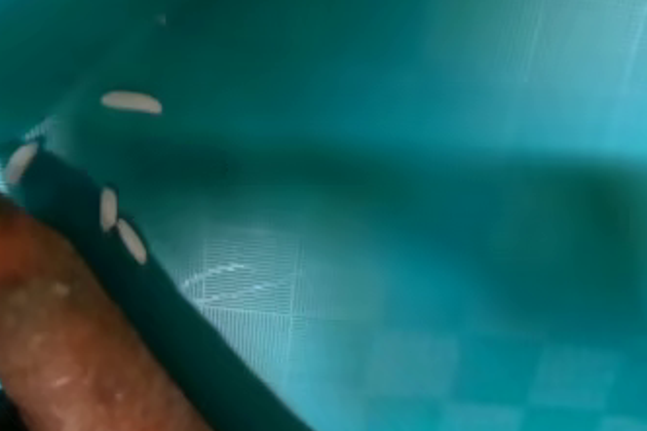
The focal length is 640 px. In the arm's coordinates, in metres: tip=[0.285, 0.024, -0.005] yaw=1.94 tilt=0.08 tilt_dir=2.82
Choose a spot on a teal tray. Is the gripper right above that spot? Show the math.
Teal tray: pixel (560, 160)
Where the gripper would land: (363, 393)
Gap right in the picture: about 0.026 m
Gap up in the picture: about 0.038 m
Picture right, in the arm's axes = (cos(yaw), sin(yaw)) = (cos(1.94), sin(1.94)) = (-0.361, 0.933)
Picture up, in the arm's axes = (-sin(yaw), cos(yaw)) = (-0.933, -0.361)
Move = gap right * picture right + gap up * picture up = 0.026 * (-0.361, 0.933) + 0.038 * (-0.933, -0.361) = (-0.045, 0.011) m
Goal = tip + move = (0.285, 0.024) + (-0.045, 0.011) = (0.240, 0.035) m
Length of the move = sqrt((-0.045)^2 + 0.011^2) = 0.046 m
Lined up (within 0.02 m)? 0.046 >= 0.02, so no
